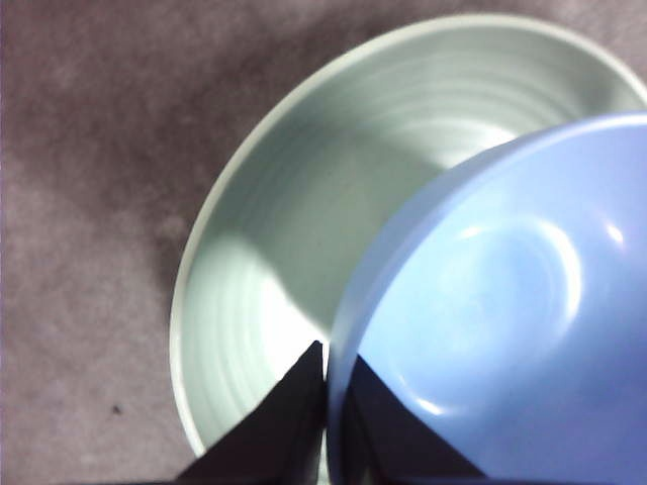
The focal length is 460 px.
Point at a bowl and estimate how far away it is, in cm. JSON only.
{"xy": [437, 91], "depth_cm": 15.1}
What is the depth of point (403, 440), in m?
0.08
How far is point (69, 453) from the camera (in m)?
0.16
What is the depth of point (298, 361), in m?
0.11
